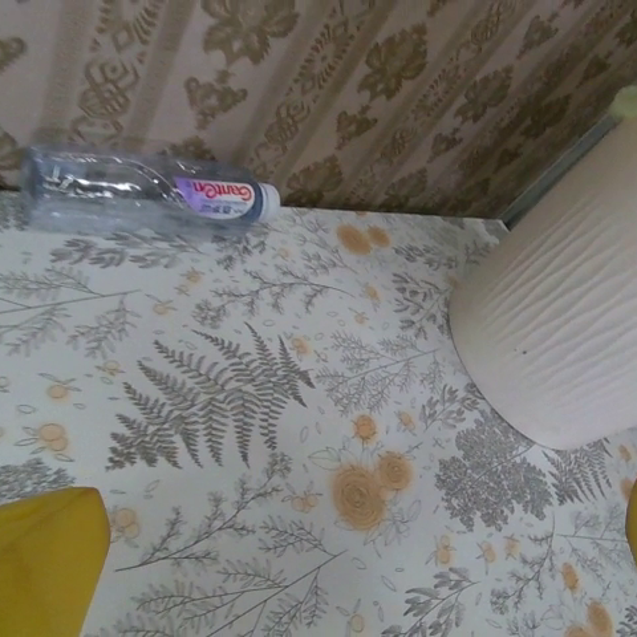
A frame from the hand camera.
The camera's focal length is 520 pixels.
Sweeping your gaze from the left side of the picture, which of the bottle seen at x=76, y=189 or the white cap seen at x=271, y=209 would you notice later? Answer: the white cap
Suppose the white cap seen at x=271, y=209 is pushed on its right side, camera view. Does it slide toward the bottle seen at x=76, y=189? Answer: yes
